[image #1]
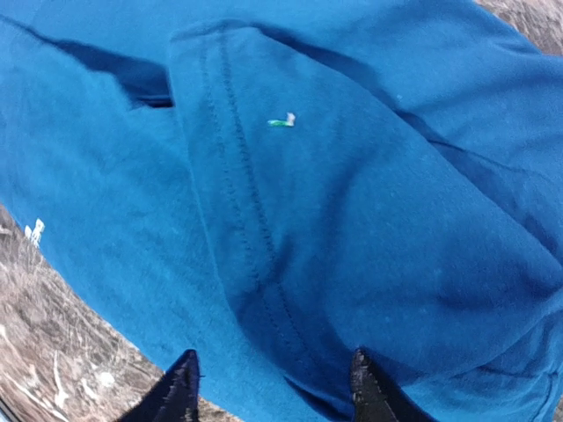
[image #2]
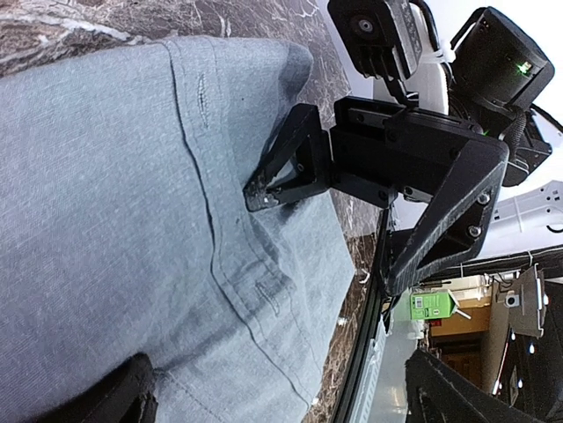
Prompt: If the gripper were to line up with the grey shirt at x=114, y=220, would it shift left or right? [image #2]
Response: Left.

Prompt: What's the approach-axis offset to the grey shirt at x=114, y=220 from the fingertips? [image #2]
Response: 1.0 centimeters.

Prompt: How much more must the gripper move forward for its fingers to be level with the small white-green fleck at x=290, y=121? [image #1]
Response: 4.2 centimeters.

